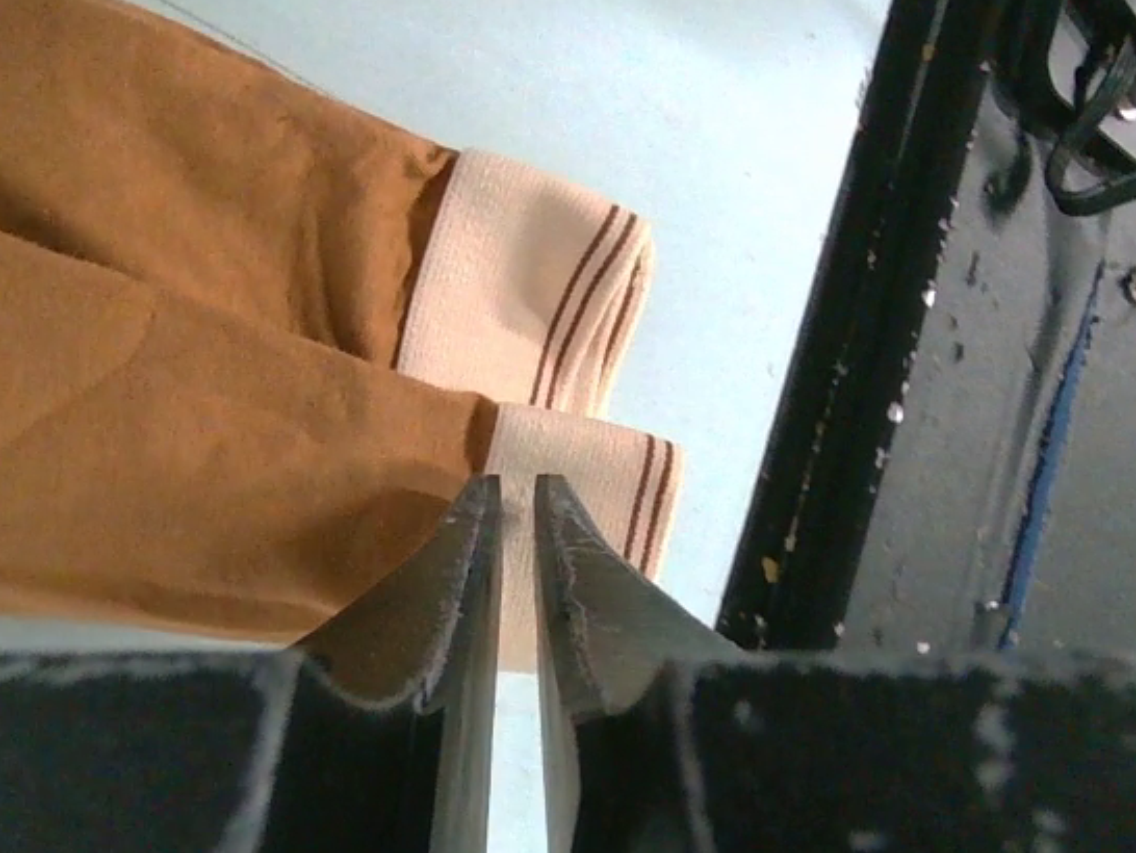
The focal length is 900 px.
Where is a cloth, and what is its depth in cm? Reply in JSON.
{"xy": [86, 304], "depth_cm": 13.8}
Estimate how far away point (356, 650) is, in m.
0.078
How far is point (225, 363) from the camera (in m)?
0.147
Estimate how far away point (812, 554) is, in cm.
22.2
